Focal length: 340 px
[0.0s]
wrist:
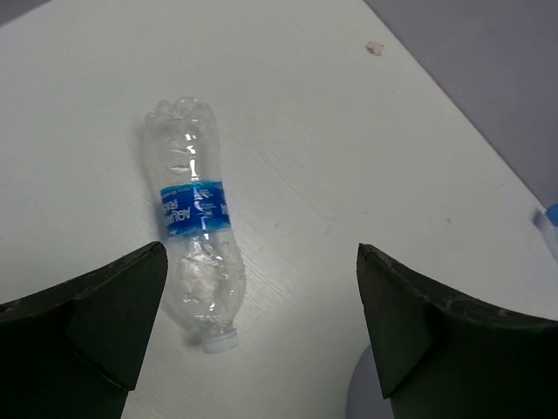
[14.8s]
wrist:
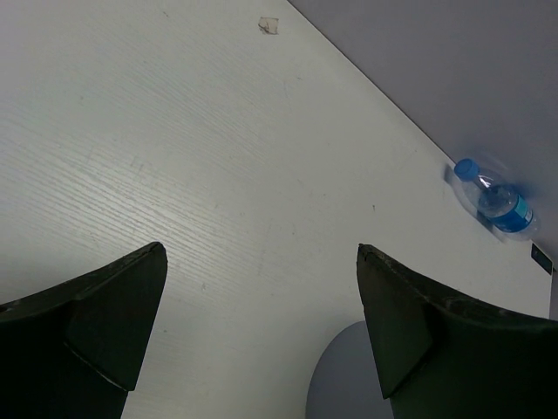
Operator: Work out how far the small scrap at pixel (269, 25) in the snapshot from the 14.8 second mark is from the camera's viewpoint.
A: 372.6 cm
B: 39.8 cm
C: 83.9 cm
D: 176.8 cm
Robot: B
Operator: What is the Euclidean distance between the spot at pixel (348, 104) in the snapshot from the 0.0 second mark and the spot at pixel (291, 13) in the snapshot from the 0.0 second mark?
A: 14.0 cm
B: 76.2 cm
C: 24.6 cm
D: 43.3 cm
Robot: A
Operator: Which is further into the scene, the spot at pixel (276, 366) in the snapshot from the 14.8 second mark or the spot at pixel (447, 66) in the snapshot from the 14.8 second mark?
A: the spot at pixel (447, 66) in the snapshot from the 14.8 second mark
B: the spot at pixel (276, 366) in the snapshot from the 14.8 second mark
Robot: A
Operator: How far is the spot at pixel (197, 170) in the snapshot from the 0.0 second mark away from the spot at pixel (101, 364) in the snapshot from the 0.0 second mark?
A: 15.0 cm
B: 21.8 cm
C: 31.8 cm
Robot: B
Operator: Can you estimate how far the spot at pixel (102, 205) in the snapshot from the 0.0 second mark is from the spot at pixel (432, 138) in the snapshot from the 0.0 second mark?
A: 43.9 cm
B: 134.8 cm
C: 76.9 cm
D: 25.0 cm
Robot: A
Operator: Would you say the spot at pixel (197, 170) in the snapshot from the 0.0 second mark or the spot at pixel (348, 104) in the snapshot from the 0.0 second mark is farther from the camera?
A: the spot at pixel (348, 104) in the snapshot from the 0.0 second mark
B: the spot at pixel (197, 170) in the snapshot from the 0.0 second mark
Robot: A
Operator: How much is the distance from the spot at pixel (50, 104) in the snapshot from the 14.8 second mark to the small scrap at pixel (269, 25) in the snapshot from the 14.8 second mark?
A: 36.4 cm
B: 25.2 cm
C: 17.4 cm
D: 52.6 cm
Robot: B
